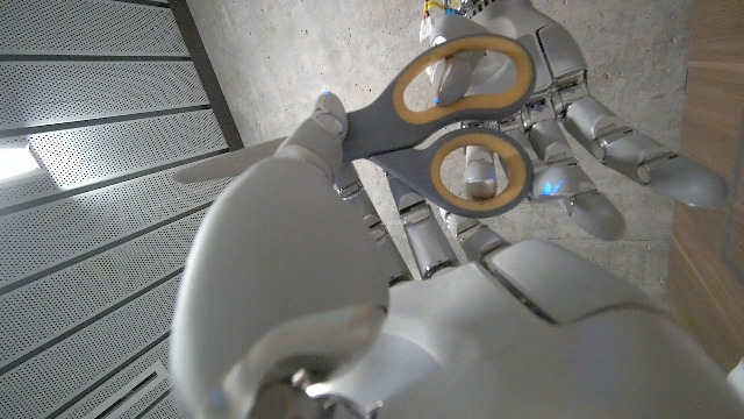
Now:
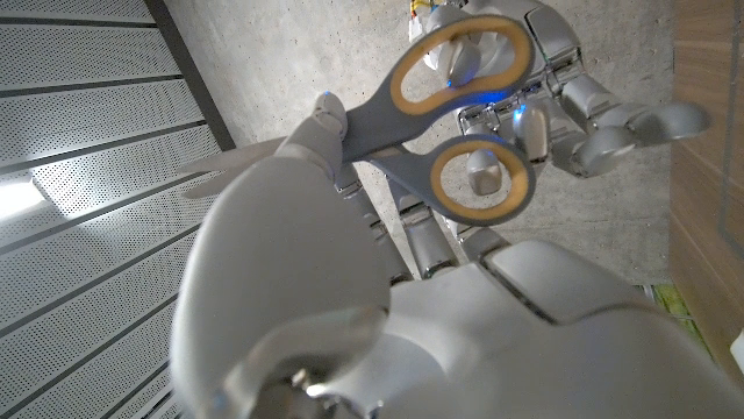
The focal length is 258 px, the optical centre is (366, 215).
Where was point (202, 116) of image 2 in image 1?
[208, 101]
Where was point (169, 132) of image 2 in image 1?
[172, 112]
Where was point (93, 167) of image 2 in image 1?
[92, 140]
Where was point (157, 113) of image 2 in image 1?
[162, 93]
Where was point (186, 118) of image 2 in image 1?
[191, 100]
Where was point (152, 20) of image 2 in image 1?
[165, 0]
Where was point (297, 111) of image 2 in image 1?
[302, 103]
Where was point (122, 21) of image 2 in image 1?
out of view
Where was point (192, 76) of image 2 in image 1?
[200, 59]
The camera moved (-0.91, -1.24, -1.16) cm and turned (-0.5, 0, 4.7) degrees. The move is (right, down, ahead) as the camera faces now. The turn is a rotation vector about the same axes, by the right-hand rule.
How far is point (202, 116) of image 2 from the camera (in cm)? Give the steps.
Same point in image 1: (208, 101)
Lens distortion: small, but non-square pixels can throw off triangulation
Estimated depth ≈ 127.9 cm
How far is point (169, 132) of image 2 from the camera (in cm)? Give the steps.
Same point in image 1: (172, 112)
Lens distortion: small, but non-square pixels can throw off triangulation
Estimated depth ≈ 116.4 cm
